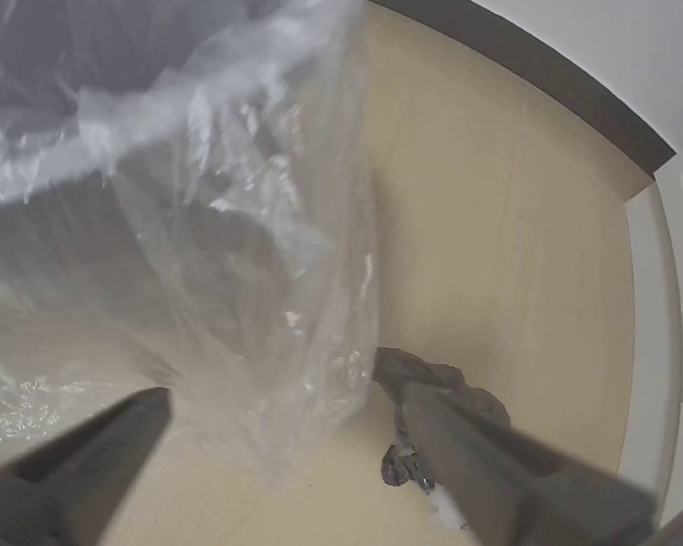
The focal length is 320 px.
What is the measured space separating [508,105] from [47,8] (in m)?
0.670

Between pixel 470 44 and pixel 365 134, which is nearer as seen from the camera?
pixel 365 134

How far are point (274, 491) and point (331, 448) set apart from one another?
5.8 cm

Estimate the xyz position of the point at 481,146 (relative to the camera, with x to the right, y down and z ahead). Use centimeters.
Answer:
(21.8, -18.4, 45.3)

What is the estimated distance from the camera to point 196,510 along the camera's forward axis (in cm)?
20.8

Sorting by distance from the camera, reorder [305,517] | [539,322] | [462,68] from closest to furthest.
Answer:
[305,517] → [539,322] → [462,68]

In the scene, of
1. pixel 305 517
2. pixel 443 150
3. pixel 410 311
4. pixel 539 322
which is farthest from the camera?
pixel 443 150

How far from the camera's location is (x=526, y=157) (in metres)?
0.479

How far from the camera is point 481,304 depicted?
0.349 m

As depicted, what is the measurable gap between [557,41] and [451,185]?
0.472 m

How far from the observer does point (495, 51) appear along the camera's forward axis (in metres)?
0.570

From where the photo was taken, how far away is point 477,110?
1.609ft

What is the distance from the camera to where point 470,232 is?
38.2 centimetres

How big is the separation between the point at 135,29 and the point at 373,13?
0.591 meters

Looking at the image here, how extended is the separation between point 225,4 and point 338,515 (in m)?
0.370

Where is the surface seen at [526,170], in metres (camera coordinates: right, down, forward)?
(0.297, -0.150, 0.465)

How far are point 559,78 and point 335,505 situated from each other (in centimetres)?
82.3

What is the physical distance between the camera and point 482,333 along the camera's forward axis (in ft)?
1.104

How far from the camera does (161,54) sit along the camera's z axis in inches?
6.10

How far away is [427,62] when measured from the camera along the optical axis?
0.511m

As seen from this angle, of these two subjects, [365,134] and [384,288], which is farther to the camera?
[365,134]

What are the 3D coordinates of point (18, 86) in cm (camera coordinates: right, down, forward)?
(-21.2, -12.0, 12.2)
